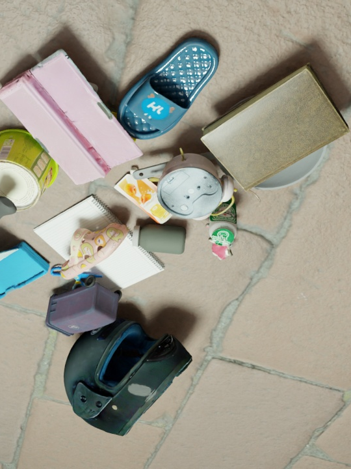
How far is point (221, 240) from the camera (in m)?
1.215
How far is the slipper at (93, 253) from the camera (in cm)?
124.5
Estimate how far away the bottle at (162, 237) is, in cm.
124.0
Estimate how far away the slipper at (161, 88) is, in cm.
101.5
